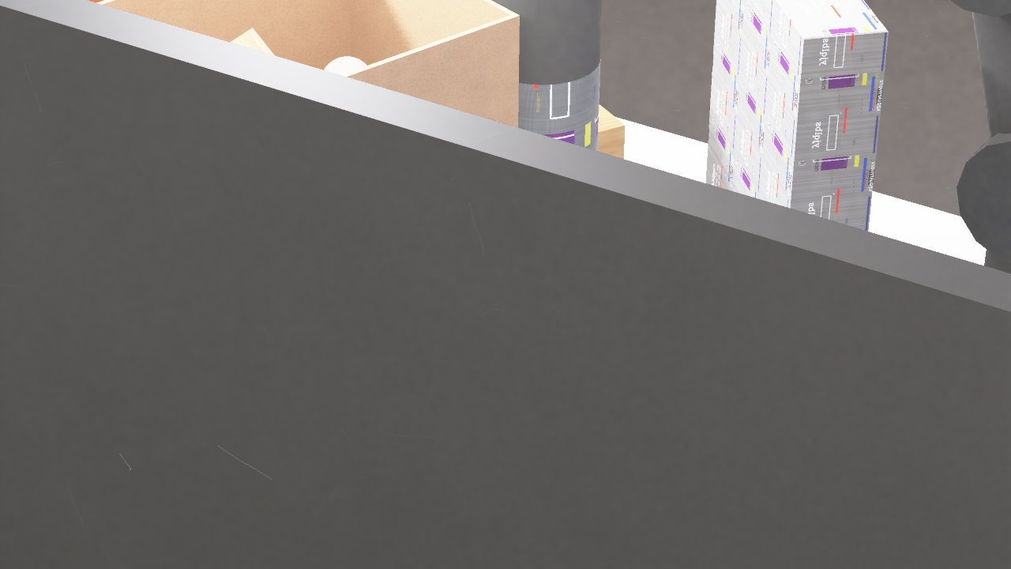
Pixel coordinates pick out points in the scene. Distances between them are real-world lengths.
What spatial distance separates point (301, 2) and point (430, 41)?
4.33 inches

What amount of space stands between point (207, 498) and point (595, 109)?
0.919m

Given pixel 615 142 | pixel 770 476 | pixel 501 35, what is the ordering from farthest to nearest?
pixel 615 142 > pixel 501 35 > pixel 770 476

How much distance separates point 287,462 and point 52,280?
0.115 metres

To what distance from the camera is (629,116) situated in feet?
13.132

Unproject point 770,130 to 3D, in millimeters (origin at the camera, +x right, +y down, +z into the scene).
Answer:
(173, -101, 1625)

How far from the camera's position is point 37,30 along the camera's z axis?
87.9 centimetres

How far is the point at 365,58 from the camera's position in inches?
74.72

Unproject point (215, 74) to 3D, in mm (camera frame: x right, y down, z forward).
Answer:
(-99, -71, 843)

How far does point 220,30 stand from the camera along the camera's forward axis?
181.9cm

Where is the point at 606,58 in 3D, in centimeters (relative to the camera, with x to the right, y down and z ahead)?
(16.9, -37.9, 417.7)

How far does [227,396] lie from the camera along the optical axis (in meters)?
0.915

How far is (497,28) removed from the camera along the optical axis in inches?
67.80

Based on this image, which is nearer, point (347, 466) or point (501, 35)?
point (347, 466)

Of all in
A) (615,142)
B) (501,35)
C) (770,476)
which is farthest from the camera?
(615,142)

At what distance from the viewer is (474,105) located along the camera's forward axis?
1739mm

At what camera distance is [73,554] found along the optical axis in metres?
1.009

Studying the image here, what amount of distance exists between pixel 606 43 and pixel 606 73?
0.112m

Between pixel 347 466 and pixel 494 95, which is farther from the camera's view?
pixel 494 95

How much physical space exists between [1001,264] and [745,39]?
0.741 ft

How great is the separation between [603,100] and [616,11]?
33.7 centimetres

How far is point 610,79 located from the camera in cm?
411.3

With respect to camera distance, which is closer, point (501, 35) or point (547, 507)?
point (547, 507)
